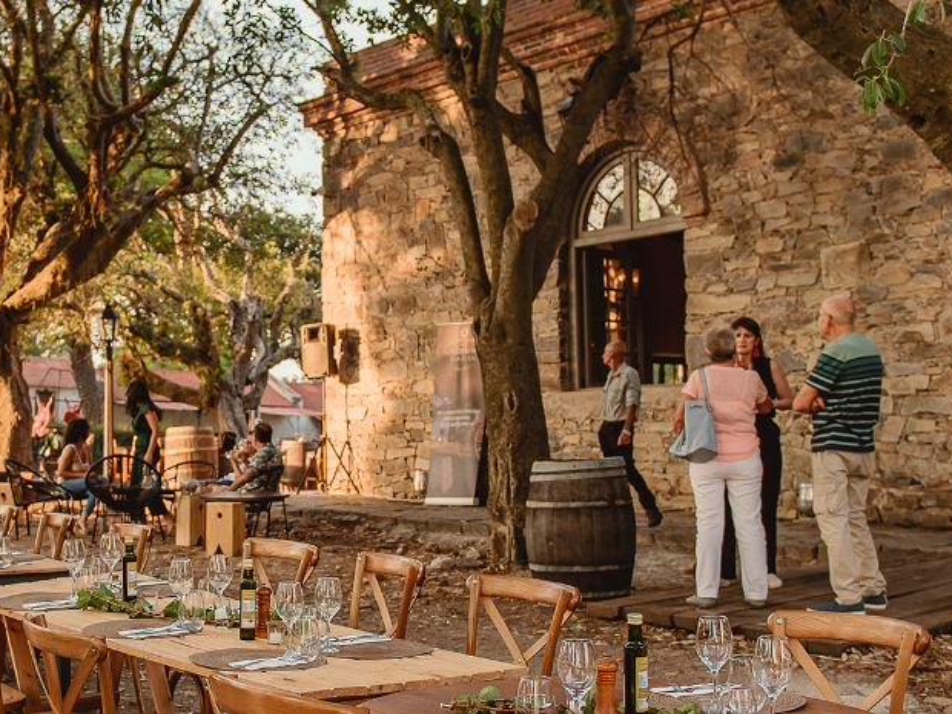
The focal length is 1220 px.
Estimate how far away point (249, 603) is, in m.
3.367
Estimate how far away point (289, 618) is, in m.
3.244
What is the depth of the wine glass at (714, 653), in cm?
257.4
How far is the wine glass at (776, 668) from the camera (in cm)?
241.8
